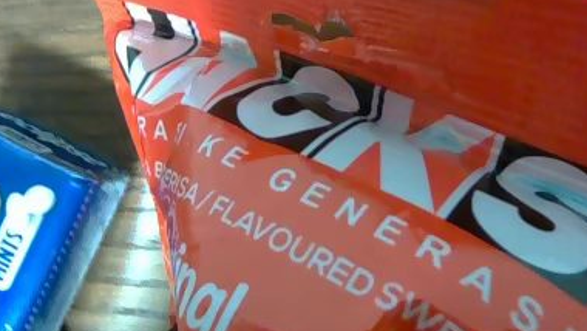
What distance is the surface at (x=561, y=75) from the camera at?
It's 8.0 centimetres away.
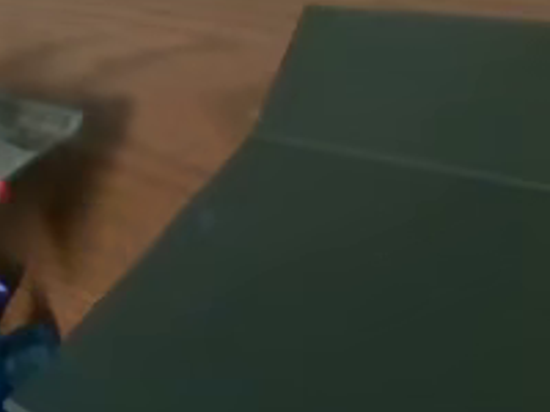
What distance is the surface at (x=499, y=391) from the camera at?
It's 30.5 centimetres away.
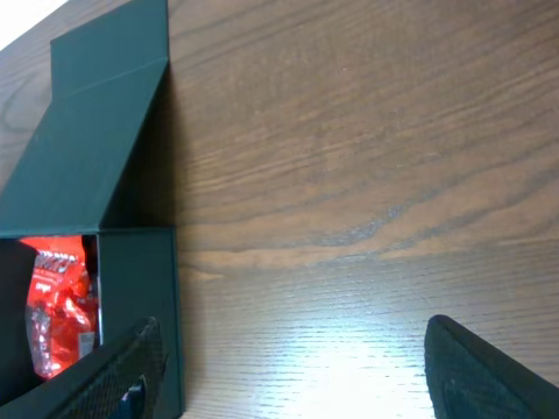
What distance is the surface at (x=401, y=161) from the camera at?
It's 25.8 centimetres away.
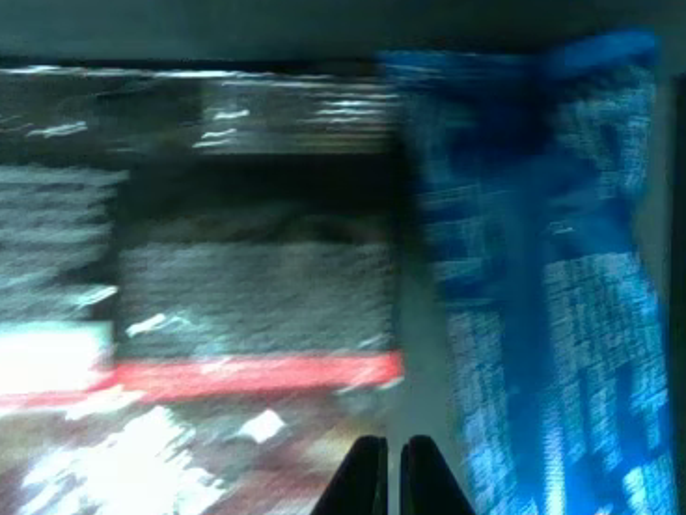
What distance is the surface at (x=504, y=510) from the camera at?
It's 11.8 centimetres away.
